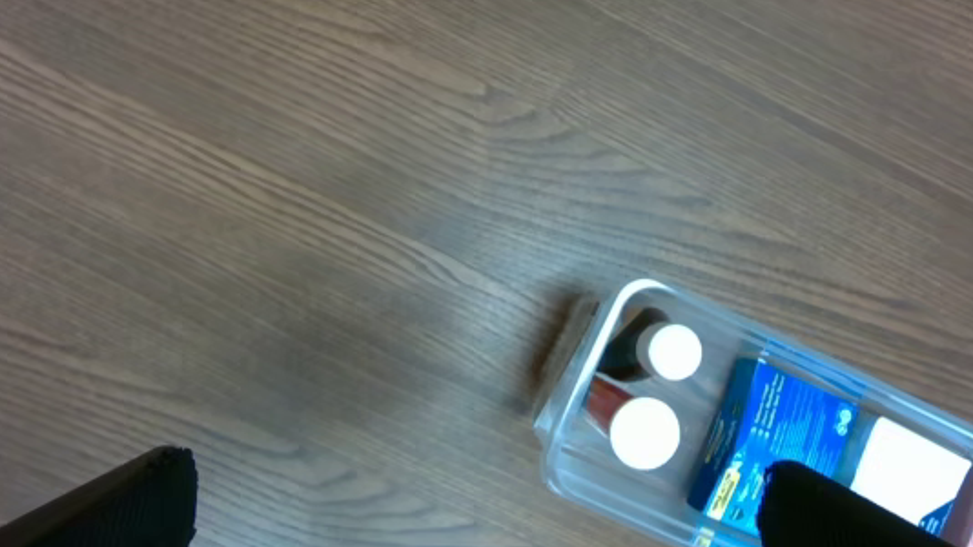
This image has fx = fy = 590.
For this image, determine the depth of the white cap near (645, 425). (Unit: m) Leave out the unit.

0.283

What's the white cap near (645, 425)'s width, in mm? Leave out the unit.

34

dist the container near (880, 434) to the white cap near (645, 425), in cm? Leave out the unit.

22.7

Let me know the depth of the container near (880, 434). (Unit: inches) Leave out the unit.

15.6

